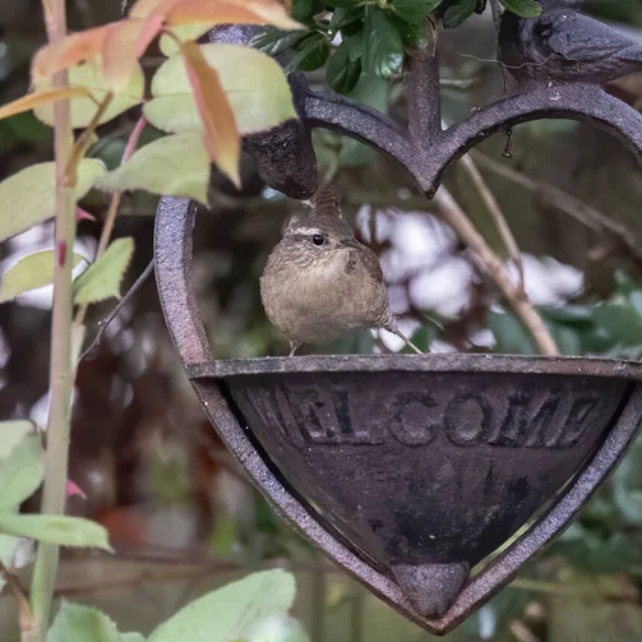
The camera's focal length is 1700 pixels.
What is the true length of the green leaf seen at (x=236, y=82), not its size in pixels? I need it in cm. approximately 4.3 centimetres
Ignore everything else; how wide is the green leaf seen at (x=236, y=82)? I need it in cm. approximately 2.7 centimetres
Tell me how far into the scene the plant stem seen at (x=112, y=209) sits, measured from the camera. I need it in cm. approximately 53.3 centimetres
If you measured straight from the green leaf seen at (x=236, y=82) to the plant stem seen at (x=112, y=209) with a ruler, what would you get? I need it in cm. approximately 6.6 centimetres
